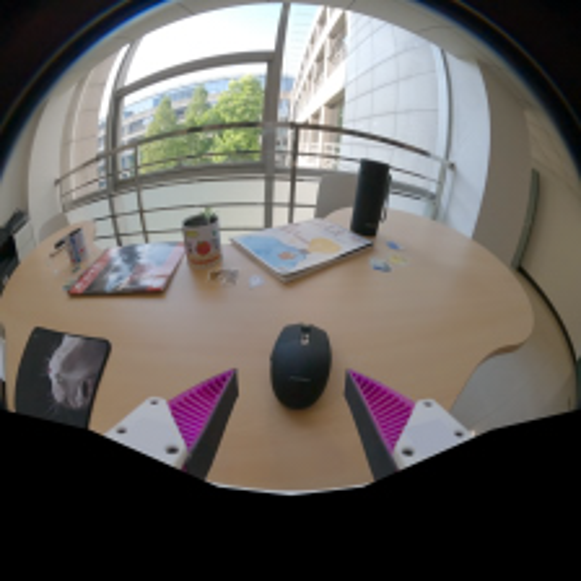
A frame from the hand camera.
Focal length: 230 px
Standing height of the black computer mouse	4.0 cm.
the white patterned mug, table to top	8.0 cm.
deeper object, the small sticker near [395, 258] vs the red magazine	The small sticker.
